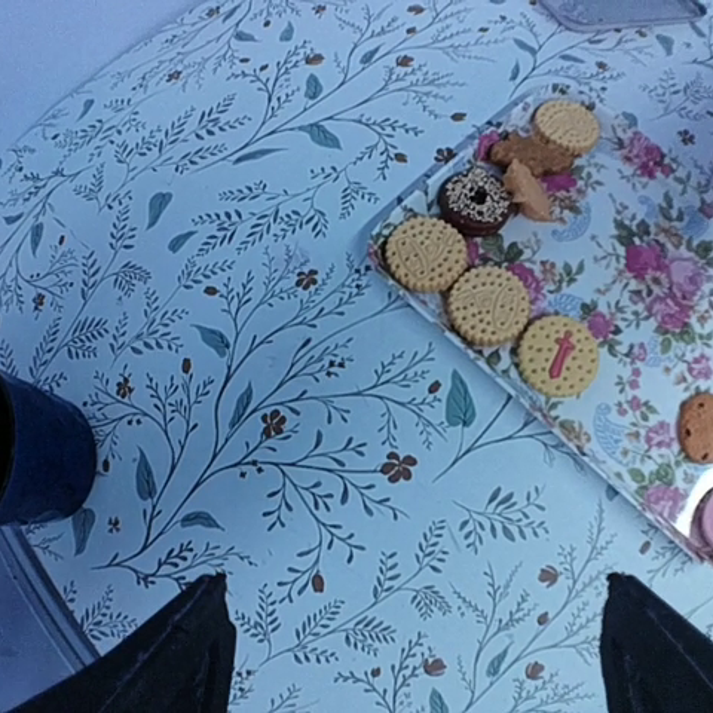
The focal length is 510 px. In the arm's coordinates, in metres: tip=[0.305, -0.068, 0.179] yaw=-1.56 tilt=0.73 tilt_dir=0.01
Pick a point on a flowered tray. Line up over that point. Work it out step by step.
Flowered tray: pixel (642, 260)
Spot straight below the gripper: (417, 535)
Gap right in the image ~ 0.147 m
Gap up in the image ~ 0.163 m
Image right, in the arm's axes = (cos(yaw), sin(yaw)) = (cos(-1.56), sin(-1.56)) = (0.011, -1.000)
Image up, in the arm's axes = (-sin(yaw), cos(yaw)) = (1.000, 0.011)
Move = gap right * image right + gap up * image up = 0.147 * (0.011, -1.000) + 0.163 * (1.000, 0.011) = (0.165, -0.145) m
New position = tip + move = (0.305, -0.068) + (0.165, -0.145) = (0.470, -0.213) m
Distance to move = sqrt(0.165**2 + (-0.145)**2) = 0.220 m
Already lined up (within 0.02 m)? 0.220 >= 0.02, so no
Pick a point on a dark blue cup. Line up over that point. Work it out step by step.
Dark blue cup: pixel (18, 444)
Spot straight below the gripper: (417, 535)
Gap right in the image ~ -0.199 m
Gap up in the image ~ 0.033 m
Image right, in the arm's axes = (cos(yaw), sin(yaw)) = (cos(-1.56), sin(-1.56)) = (0.011, -1.000)
Image up, in the arm's axes = (-sin(yaw), cos(yaw)) = (1.000, 0.011)
Move = gap right * image right + gap up * image up = -0.199 * (0.011, -1.000) + 0.033 * (1.000, 0.011) = (0.031, 0.199) m
New position = tip + move = (0.305, -0.068) + (0.031, 0.199) = (0.336, 0.131) m
Distance to move = sqrt(0.031**2 + 0.199**2) = 0.201 m
Already lined up (within 0.02 m)? 0.201 >= 0.02, so no
